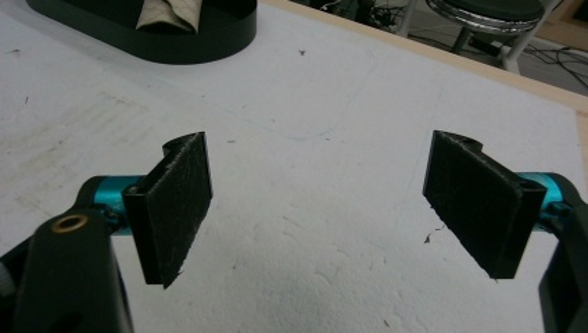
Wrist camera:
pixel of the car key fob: Car key fob not found
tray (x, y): [208, 42]
